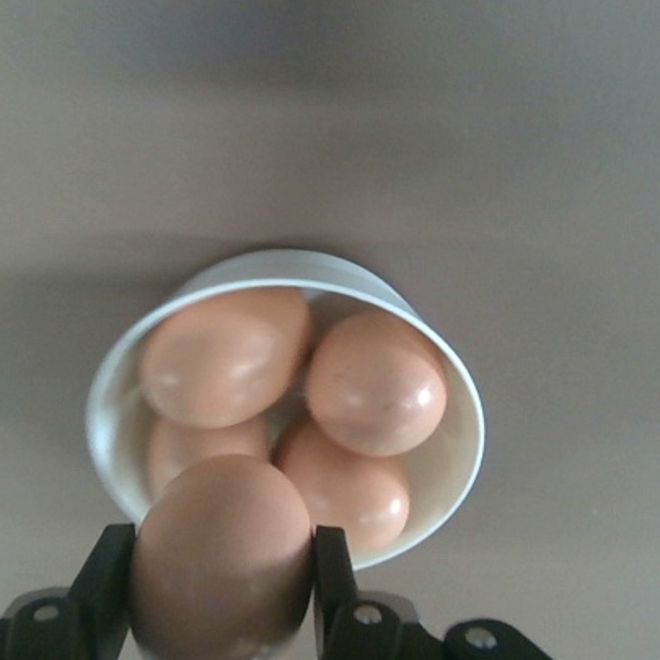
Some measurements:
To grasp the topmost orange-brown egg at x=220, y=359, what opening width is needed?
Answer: 51 millimeters
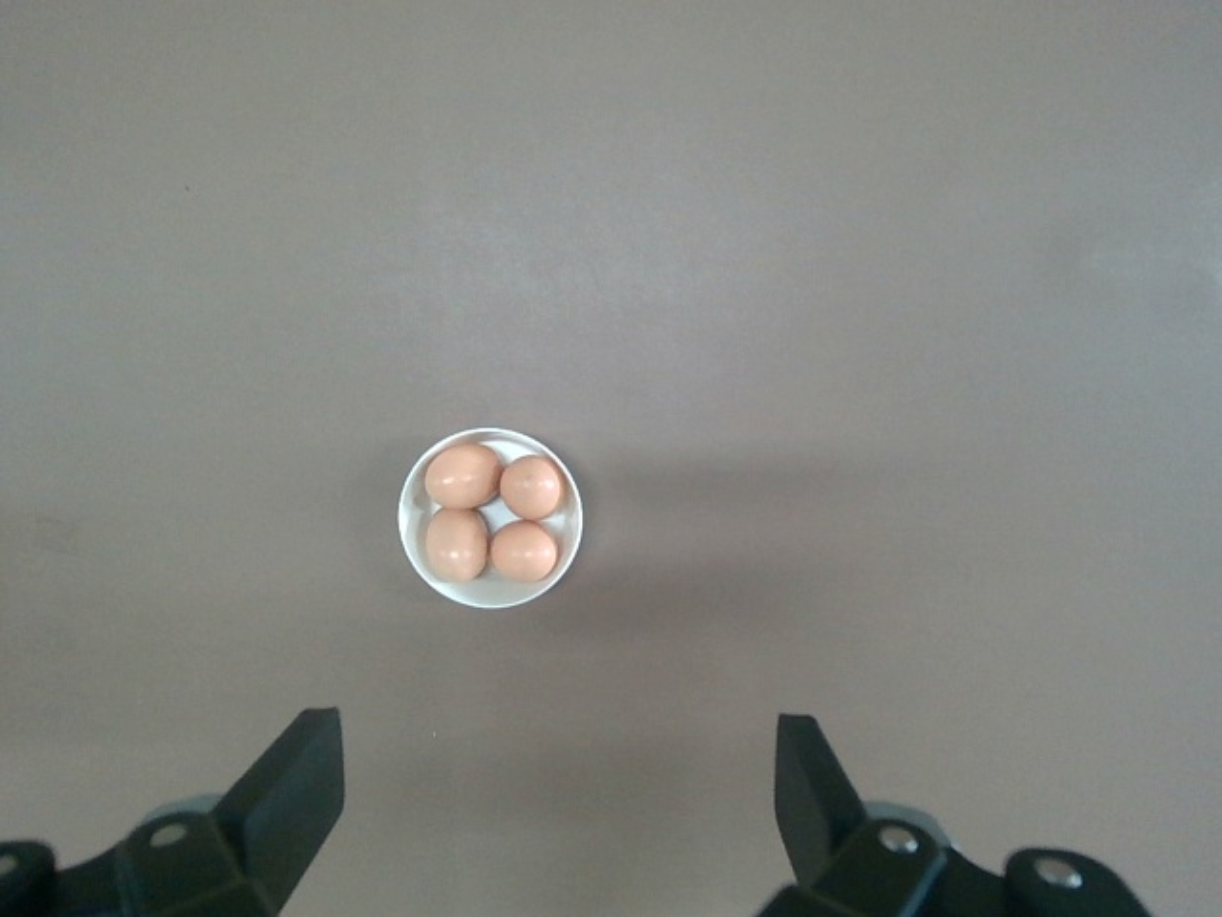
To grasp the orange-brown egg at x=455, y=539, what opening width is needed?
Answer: 39 millimeters
